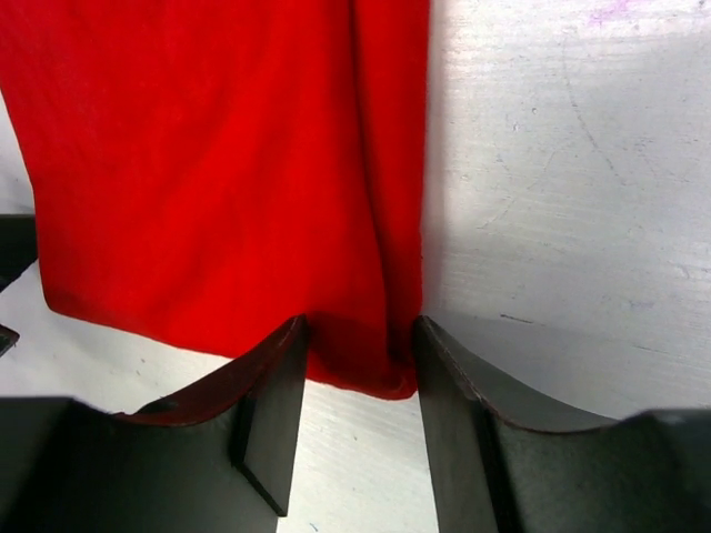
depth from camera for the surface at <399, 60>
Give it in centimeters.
11.9 centimeters
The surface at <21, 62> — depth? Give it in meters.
0.215 meters
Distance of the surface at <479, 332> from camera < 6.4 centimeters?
no
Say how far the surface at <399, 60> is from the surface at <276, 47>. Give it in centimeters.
4.1 centimeters
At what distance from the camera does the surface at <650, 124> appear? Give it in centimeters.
10.1 centimeters
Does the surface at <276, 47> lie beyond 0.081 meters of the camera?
yes
